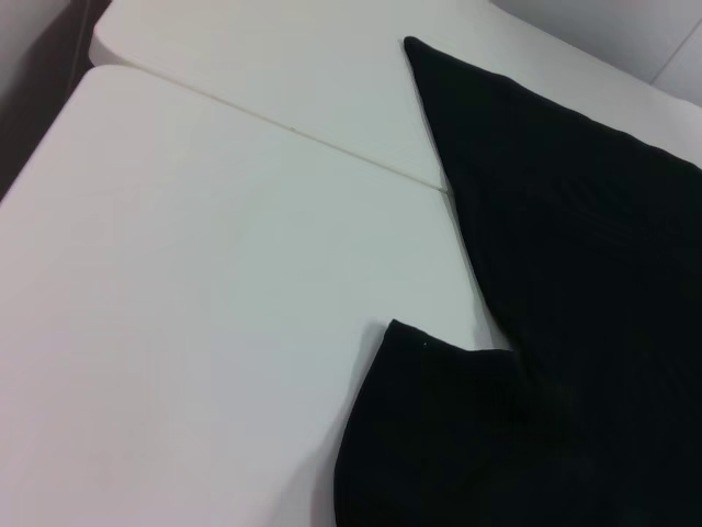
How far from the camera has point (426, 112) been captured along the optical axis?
1.799 ft

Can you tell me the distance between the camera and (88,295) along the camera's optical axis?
0.278 meters

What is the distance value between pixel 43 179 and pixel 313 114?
0.204 metres

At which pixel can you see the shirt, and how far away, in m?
[593,243], 0.502 m

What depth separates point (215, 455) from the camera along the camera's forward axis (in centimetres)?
25.3

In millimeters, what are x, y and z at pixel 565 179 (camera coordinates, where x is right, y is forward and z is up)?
(187, 568, 74)

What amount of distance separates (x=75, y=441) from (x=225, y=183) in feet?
0.563

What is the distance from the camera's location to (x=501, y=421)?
0.324 meters

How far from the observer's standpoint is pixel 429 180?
46.9cm

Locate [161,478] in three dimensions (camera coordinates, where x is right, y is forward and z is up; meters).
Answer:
(-0.064, 0.238, -0.074)

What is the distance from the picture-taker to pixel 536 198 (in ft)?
1.686

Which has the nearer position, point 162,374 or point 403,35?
point 162,374

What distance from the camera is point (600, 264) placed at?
481 millimetres

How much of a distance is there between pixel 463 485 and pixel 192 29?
0.363m

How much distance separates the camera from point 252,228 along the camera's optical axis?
34.5 cm

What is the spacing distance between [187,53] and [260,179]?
131mm

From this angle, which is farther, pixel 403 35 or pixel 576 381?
pixel 403 35

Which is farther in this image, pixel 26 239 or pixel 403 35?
pixel 403 35
